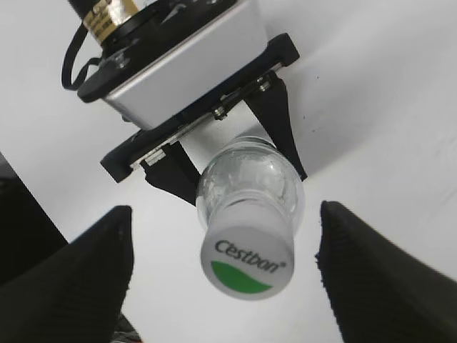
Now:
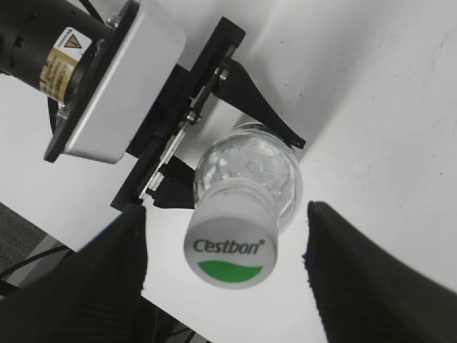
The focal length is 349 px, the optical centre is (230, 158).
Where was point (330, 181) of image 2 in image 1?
[306, 221]
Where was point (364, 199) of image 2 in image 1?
hidden
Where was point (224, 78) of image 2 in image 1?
[263, 89]
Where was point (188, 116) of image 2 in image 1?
[216, 110]
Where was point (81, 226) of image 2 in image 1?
[45, 166]
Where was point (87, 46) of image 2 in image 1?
[154, 1]
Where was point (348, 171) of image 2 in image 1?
hidden
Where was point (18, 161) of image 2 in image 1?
[7, 74]
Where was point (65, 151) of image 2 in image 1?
[106, 98]
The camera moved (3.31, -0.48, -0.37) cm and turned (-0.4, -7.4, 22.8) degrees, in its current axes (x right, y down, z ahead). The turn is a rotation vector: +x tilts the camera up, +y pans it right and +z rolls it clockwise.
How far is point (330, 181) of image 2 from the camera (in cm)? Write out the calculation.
In image 1: (306, 221)
Lens distortion: small
Corrected for the turn = (306, 221) rotated by (0.4, 7.4, -22.8) degrees = (373, 176)
Parallax in x = 373 - 330 = 43 px
Pixels from centre = 373 - 230 = 143 px
Depth = (focal length * move right - pixels from centre * move ahead) / parallax = (349 * 3.31 - 143 * (-0.37)) / 43 = (1155.19 - (-52.91)) / 43 = 1208.1 / 43 = 28.1 cm
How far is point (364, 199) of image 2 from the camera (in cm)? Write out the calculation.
In image 1: hidden, so can't triangulate
Depth by eye ≈ 28.4 cm
